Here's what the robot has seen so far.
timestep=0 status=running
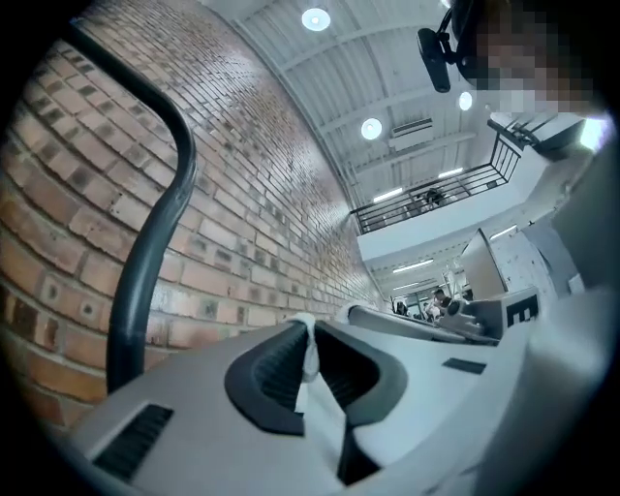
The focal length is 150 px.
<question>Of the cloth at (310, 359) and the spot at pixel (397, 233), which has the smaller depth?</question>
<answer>cloth at (310, 359)</answer>
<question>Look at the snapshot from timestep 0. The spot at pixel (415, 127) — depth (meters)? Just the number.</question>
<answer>3.14</answer>
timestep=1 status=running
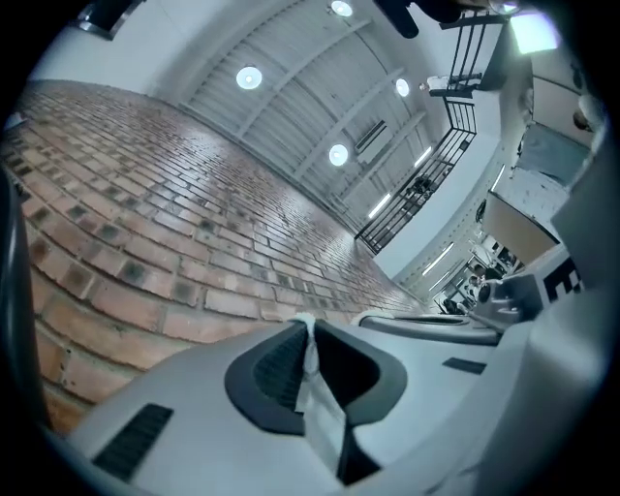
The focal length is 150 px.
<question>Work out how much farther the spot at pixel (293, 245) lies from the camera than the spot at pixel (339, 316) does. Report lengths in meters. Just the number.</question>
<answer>0.20</answer>
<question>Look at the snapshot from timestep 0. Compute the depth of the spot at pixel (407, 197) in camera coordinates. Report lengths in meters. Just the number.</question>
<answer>3.32</answer>
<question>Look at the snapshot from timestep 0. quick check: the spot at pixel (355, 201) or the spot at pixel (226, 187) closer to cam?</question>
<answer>spot at pixel (226, 187)</answer>
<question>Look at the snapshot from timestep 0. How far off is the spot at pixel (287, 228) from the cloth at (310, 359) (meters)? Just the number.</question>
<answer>0.62</answer>
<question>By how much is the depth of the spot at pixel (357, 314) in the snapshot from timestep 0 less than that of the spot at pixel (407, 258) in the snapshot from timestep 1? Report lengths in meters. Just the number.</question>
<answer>2.46</answer>
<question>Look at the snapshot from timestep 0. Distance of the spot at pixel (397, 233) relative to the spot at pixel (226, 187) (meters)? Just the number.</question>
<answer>3.31</answer>
